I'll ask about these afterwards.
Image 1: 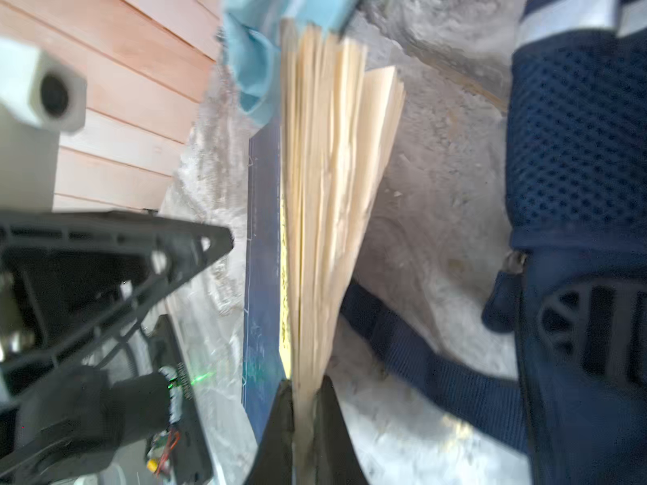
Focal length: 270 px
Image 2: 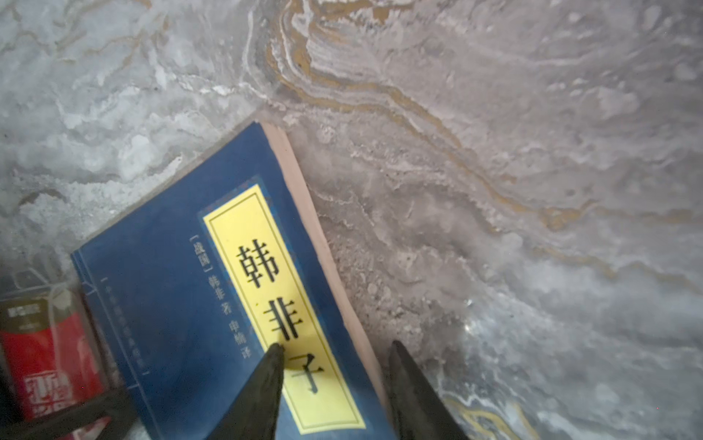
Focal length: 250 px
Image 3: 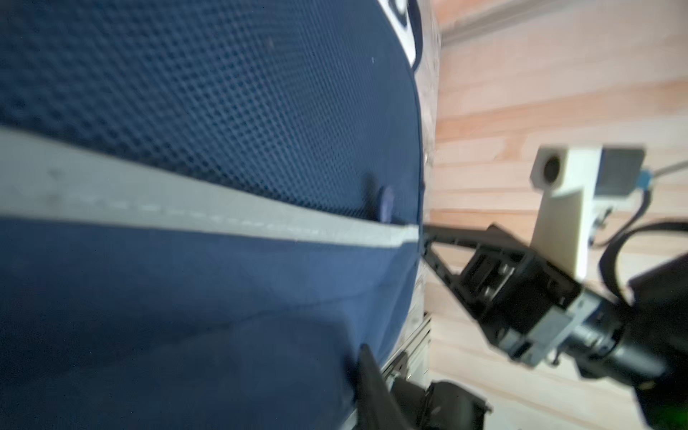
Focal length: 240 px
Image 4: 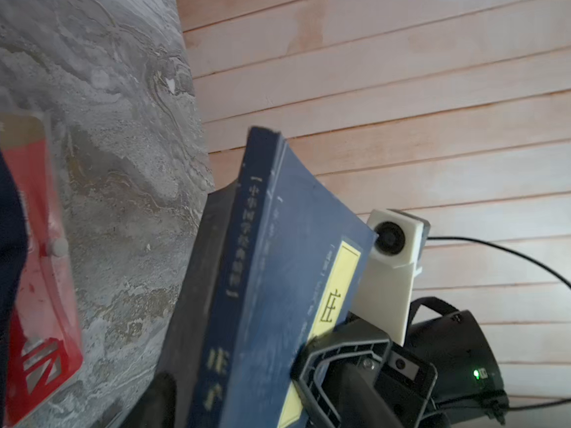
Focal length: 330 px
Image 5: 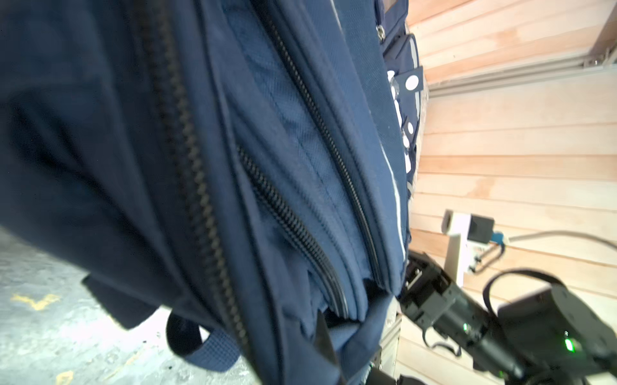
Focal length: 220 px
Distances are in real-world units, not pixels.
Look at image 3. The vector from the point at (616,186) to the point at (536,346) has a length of 0.109 m.
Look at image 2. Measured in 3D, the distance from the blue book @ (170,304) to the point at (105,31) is 0.121 m.
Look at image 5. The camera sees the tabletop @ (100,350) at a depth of 0.133 m.
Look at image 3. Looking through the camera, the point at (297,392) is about 0.069 m away.
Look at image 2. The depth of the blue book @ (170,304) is 0.107 m.
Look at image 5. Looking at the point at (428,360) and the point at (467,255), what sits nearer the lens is the point at (467,255).
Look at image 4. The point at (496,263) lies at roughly 0.584 m from the camera.
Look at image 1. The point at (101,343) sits 0.099 m from the camera.
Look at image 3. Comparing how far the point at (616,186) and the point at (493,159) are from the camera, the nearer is the point at (616,186).
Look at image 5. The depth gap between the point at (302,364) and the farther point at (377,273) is 0.047 m.
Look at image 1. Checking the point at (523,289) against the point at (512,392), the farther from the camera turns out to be the point at (512,392).
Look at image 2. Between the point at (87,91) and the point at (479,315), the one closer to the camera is the point at (479,315).
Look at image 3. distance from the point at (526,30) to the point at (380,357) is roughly 0.802 m
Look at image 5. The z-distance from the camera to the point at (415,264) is 0.280 m.
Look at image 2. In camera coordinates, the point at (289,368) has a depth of 0.092 m.
